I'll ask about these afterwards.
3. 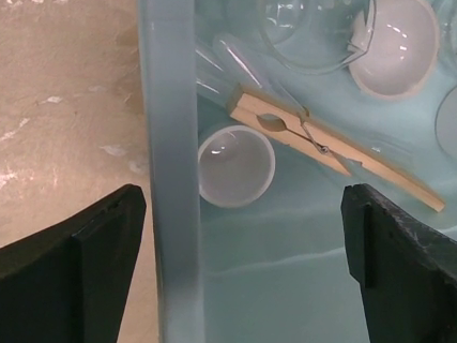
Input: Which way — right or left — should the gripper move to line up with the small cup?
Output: left
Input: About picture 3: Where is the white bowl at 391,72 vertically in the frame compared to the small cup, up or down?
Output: up
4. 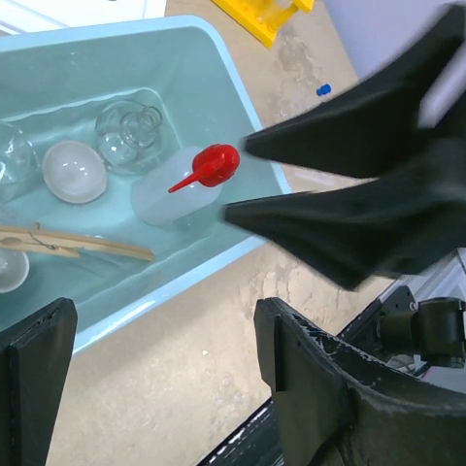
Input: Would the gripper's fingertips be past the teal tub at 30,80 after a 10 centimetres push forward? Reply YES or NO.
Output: NO
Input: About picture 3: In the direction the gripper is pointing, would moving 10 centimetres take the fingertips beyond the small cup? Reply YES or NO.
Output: YES
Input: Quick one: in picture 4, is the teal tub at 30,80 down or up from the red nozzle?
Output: up
